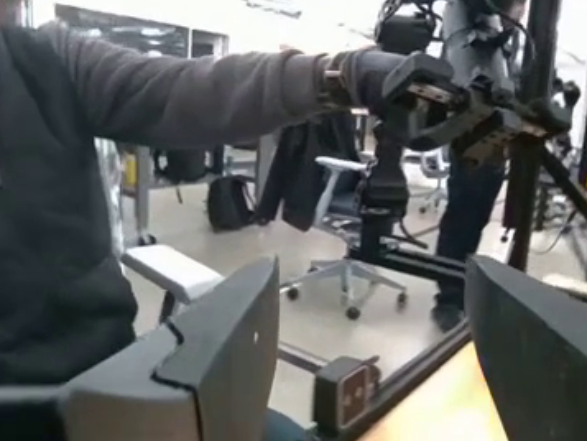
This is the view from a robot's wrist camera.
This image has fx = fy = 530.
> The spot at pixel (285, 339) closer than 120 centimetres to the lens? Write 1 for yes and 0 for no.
0
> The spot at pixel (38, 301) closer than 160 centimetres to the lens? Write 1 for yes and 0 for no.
1
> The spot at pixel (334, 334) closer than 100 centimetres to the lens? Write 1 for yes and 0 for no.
0
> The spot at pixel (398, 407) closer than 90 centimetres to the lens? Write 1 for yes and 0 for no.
1
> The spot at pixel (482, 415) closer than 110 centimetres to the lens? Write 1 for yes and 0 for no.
1
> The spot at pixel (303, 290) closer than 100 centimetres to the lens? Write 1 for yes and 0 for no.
0
